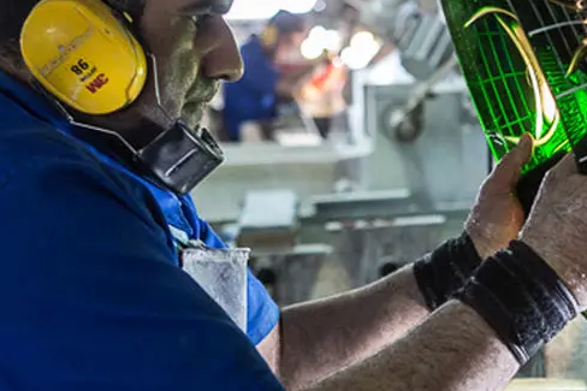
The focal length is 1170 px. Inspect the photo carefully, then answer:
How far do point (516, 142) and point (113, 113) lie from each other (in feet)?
1.68

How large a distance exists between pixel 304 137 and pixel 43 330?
7.86m

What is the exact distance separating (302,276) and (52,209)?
147 inches

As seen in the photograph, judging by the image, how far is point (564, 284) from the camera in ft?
4.11

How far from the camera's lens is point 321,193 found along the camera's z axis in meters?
7.03

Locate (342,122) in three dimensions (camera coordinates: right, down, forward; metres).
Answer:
(0.48, -0.72, 11.54)

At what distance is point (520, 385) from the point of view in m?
2.07

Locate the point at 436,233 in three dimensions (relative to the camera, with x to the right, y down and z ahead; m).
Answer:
(0.63, 0.17, 5.17)

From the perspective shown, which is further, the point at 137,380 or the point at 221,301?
the point at 221,301

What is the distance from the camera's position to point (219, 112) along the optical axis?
410 inches

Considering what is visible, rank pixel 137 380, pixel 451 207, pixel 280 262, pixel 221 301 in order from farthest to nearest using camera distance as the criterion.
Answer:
pixel 451 207
pixel 280 262
pixel 221 301
pixel 137 380

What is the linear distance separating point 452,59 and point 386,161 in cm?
82

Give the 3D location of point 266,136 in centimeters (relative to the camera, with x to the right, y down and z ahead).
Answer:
(-22, -50, 1014)

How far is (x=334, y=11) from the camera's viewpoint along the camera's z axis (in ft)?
24.2

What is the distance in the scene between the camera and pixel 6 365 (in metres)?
1.13

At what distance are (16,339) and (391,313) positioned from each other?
0.84 meters

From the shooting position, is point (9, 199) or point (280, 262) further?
point (280, 262)

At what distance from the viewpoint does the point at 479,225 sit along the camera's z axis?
166 centimetres

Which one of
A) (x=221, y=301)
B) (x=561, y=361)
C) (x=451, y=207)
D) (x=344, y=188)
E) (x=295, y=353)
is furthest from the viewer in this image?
(x=344, y=188)

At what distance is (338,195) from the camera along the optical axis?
19.3ft

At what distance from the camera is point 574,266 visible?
1.26 meters

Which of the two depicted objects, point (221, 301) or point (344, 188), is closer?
point (221, 301)

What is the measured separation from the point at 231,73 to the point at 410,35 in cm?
428
